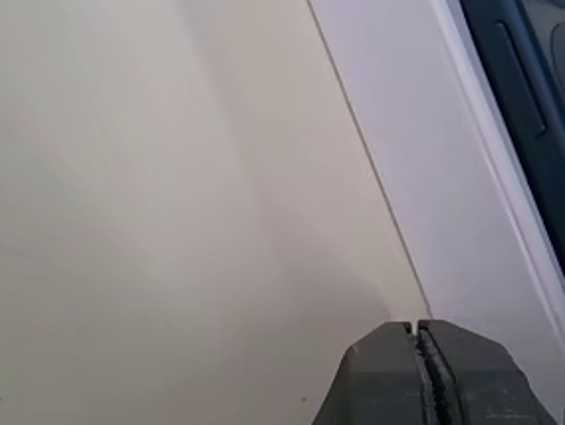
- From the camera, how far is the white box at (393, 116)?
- 12.2 cm
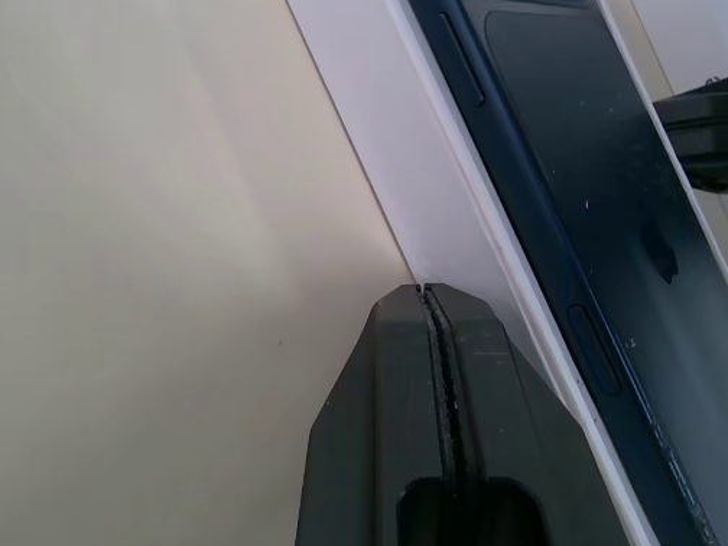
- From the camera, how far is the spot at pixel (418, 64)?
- 9.5 cm
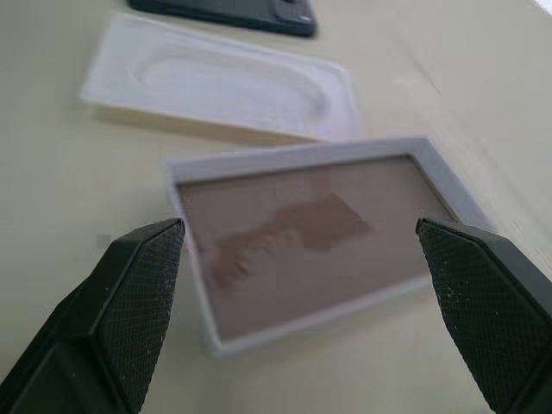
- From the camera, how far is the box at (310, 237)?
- 18.5 cm
